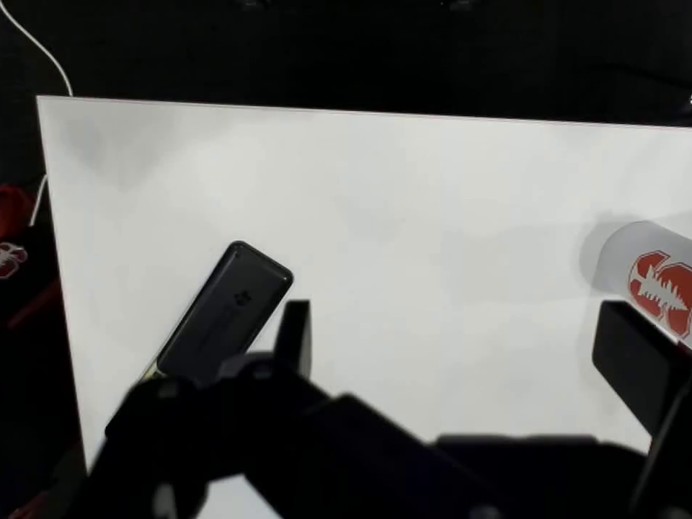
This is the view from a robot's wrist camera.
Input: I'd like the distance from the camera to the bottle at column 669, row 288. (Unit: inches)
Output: 20.1 inches
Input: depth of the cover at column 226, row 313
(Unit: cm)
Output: 62.7 centimeters
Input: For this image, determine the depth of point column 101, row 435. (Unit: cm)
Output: 69.2 centimeters
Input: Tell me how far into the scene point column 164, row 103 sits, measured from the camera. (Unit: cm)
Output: 56.1 centimeters
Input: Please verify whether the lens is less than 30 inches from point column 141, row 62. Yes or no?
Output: No
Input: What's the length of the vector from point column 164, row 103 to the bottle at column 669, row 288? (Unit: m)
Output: 0.544 meters
